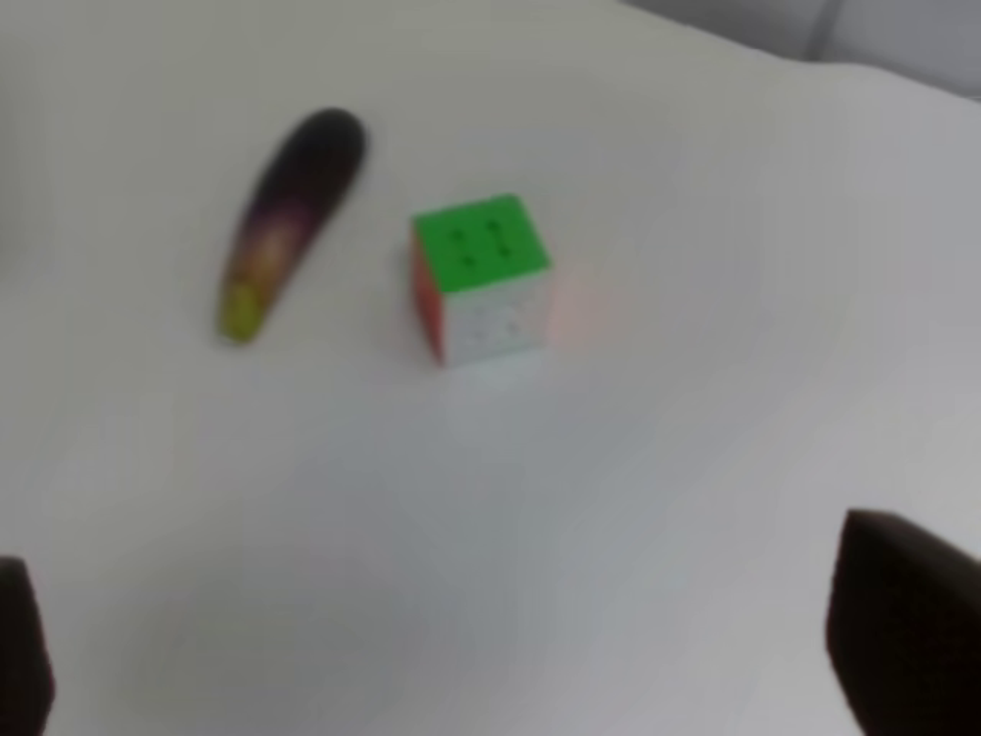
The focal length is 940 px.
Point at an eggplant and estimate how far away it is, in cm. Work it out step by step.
Location: (288, 215)
Edges: (250, 200), (313, 240)
Size in the image = sqrt((313 - 250)^2 + (240 - 200)^2) = 75 px
Physical size: about 3.6 cm
Depth = focal length * physical size / size in the image = 940 * 3.6 / 75 = 45.1 cm
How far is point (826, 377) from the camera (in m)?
0.451
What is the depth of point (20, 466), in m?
0.421
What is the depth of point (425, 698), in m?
0.363
